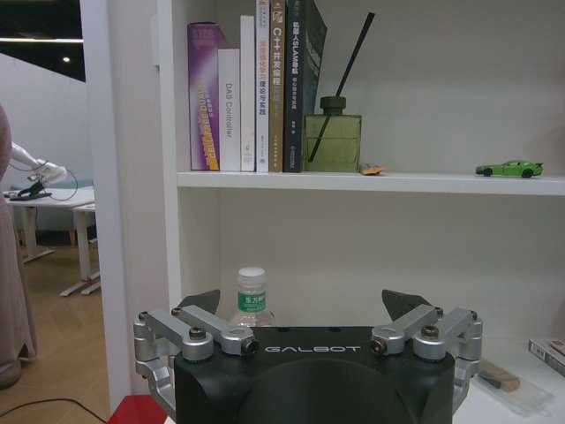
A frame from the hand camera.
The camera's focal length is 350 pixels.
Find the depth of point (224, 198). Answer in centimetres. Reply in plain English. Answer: 70.3 cm or so.
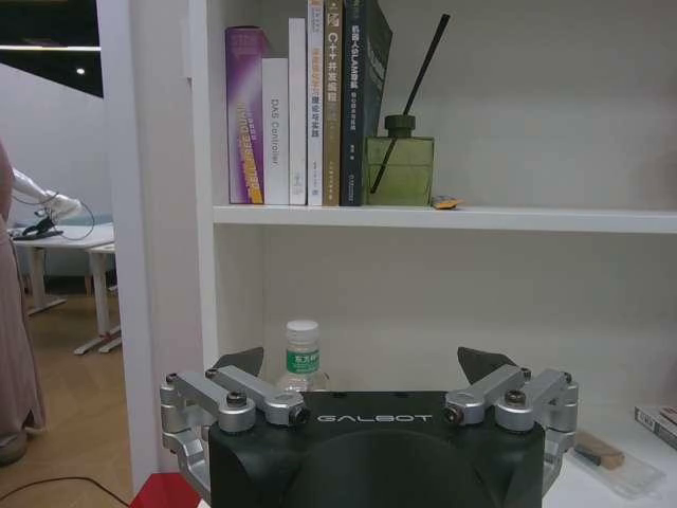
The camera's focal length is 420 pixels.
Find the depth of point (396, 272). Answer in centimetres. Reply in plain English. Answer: 70.5 cm or so.
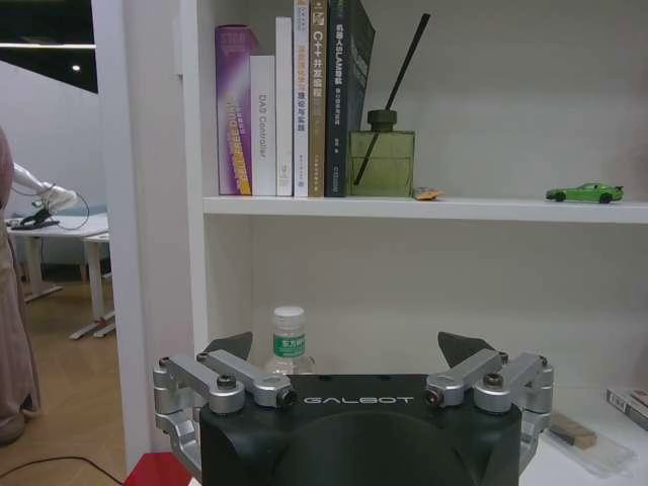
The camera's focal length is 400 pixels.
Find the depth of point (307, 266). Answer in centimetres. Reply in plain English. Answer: 71.2 cm or so.
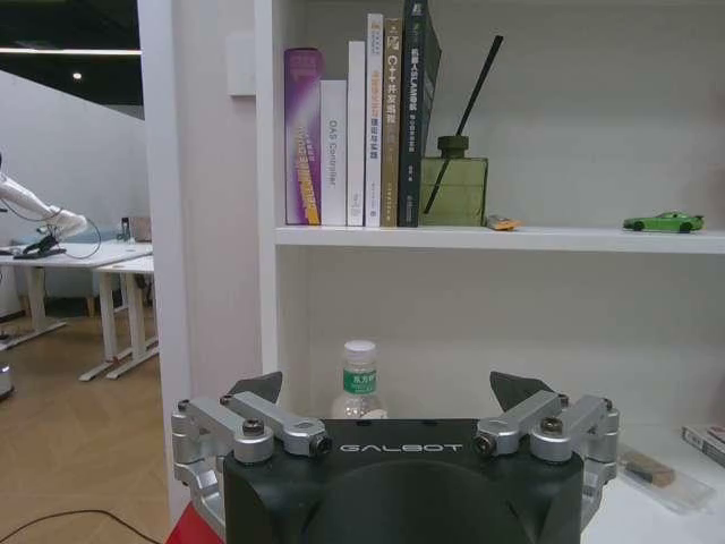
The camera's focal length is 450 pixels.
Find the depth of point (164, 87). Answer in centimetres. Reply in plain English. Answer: 70.1 cm or so.
